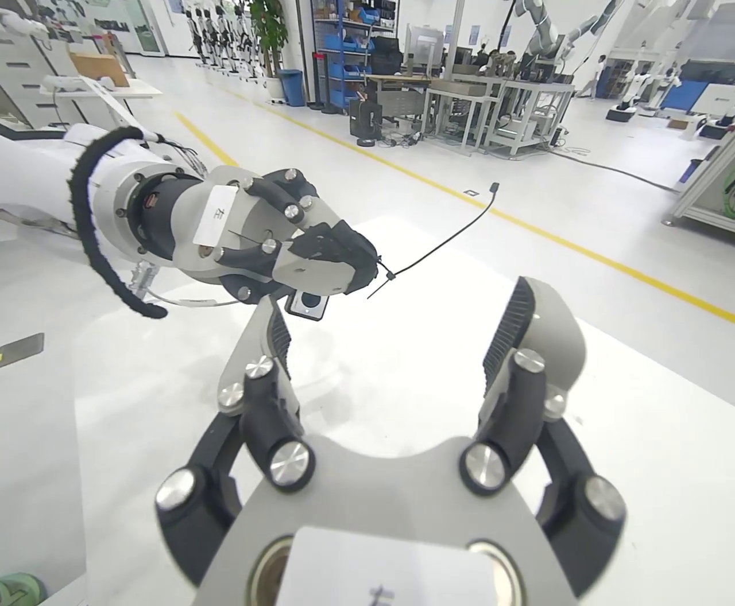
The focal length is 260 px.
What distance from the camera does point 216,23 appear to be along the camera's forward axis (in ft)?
16.019

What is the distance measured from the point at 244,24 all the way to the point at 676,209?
691.5 cm

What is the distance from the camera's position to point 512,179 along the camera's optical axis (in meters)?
2.865

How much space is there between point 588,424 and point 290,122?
480.8 cm

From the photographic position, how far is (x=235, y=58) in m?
5.075

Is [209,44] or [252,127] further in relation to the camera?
[209,44]

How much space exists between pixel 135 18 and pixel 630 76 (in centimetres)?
884.2

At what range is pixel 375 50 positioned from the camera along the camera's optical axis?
3.857m

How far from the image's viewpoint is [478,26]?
147.50 inches

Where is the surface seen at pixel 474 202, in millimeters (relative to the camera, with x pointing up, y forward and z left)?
(757, 2377, -788)

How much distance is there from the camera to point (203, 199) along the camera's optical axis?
0.512ft

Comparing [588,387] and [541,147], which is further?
[541,147]

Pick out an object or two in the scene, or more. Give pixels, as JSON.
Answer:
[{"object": "zip tie", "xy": [442, 244]}]

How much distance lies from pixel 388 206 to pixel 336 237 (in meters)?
2.162

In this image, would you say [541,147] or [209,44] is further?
[209,44]

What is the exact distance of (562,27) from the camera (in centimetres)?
318.7

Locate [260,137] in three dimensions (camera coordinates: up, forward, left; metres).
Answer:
(1.845, 3.221, 1.632)

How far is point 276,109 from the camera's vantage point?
4.328 meters
